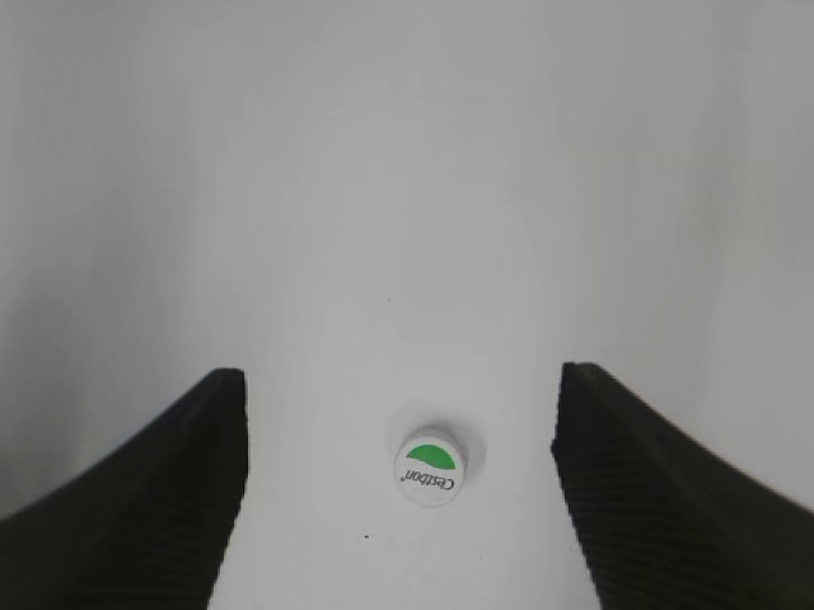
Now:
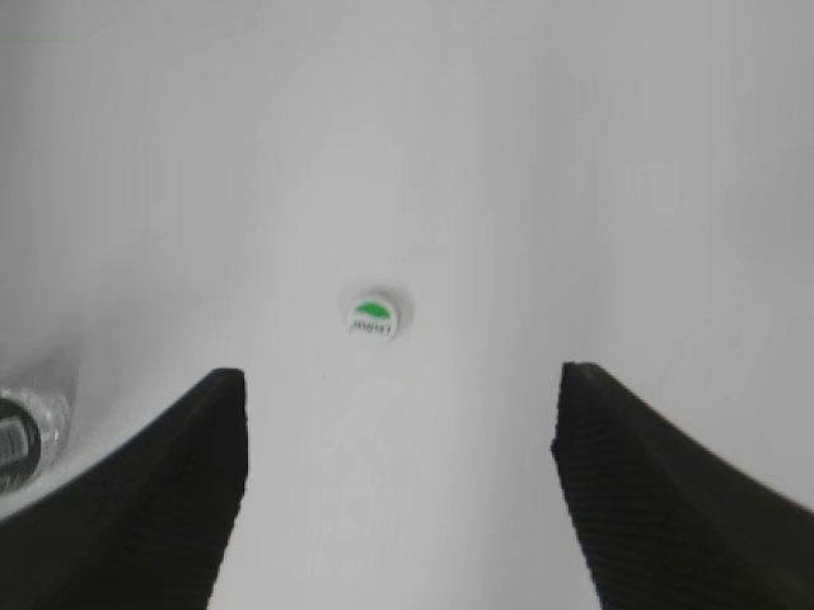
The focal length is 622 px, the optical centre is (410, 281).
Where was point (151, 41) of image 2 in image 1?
[137, 64]
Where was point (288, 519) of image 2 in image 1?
out of view
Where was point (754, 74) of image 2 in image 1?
out of view
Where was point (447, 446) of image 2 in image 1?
out of view
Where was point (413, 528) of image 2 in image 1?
out of view
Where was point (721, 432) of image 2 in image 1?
out of view
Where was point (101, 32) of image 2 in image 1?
[75, 53]
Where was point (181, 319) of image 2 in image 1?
hidden
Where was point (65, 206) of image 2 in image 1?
[33, 277]
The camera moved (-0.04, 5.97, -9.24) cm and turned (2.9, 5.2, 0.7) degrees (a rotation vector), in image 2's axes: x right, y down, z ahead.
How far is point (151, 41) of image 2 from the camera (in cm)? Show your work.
In image 1: (137, 64)
Lens distortion: small
With the camera's turn undone = (137, 64) rotated by (-2.9, -5.2, -0.7) degrees = (69, 94)
Disparity in x = 69 − 151 = -82 px
Pixels from centre = 69 − 410 = -341 px
Depth = (focal length × move right − pixels from centre × move ahead) ÷ disparity = (622 × (-0.04) − (-341) × (-9.24)) ÷ (-82) = (-24.88 − 3150.84) ÷ (-82) = -3175.72 ÷ (-82) = 38.7 cm
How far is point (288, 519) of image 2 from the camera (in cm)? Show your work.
In image 1: out of view, so can't triangulate
Estimated depth ≈ 35.4 cm
